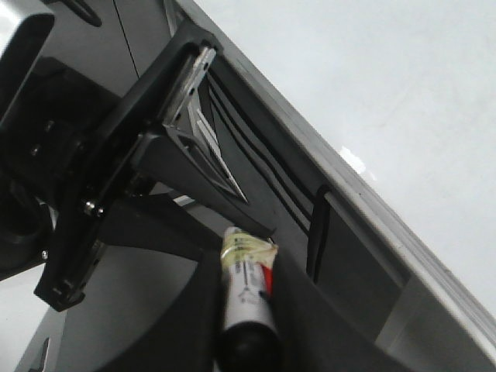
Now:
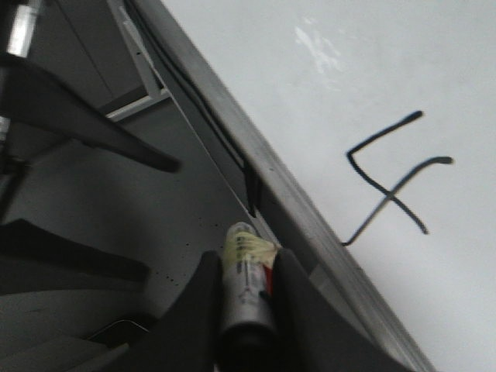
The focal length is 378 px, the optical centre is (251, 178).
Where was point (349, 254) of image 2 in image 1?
[437, 259]
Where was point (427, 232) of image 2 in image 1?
out of view
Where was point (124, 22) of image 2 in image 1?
[198, 121]
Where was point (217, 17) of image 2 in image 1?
[312, 84]
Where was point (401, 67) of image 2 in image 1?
[473, 104]
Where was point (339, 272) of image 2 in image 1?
[429, 275]
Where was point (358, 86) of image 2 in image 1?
[437, 121]
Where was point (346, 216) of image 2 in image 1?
[432, 226]
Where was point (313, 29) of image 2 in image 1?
[396, 85]
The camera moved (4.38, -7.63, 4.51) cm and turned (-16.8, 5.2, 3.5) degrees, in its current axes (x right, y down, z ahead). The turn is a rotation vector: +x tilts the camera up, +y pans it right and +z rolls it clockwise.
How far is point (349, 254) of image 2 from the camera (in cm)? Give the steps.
Same point in image 1: (437, 259)
Lens distortion: small
Without the rotation = (437, 259) rotated by (16.8, -5.2, -3.5) degrees = (395, 136)
Shift in y = 136 - 254 = -118 px
Pixels from centre = 136 - 178 = -42 px
Depth = (focal length * move down - pixels from centre * move ahead) / shift = (378 * (-7.63) - (-42) * 4.51) / (-118) = (-2884.14 - (-189.42)) / (-118) = -2694.72 / (-118) = 22.8 cm
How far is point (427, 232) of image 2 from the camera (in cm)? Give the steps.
Same point in image 1: out of view, so can't triangulate
Estimated depth ~ 20.3 cm
